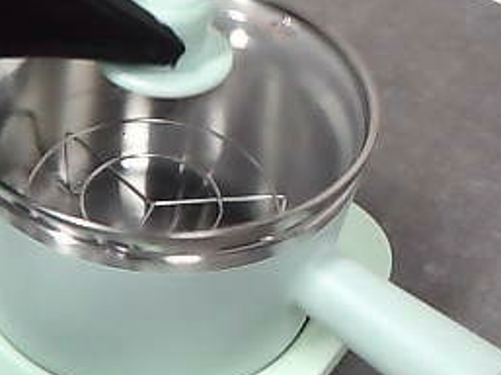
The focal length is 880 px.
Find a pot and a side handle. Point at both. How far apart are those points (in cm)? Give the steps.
Pot: pixel (195, 262), depth ≈ 28.6 cm
Side handle: pixel (451, 370), depth ≈ 29.0 cm
Gap in the image plane ≈ 9.1 cm
Depth gap = 29.0 − 28.6 = 0.4 cm
Distance = √(gap in the image plane² + depth gap²) = √(9.1² + 0.4²) = 9.1 cm
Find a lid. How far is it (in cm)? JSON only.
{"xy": [125, 170], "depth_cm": 37.1}
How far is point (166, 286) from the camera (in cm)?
29.3
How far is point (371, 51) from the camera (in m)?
0.60
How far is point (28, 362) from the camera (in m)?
0.35
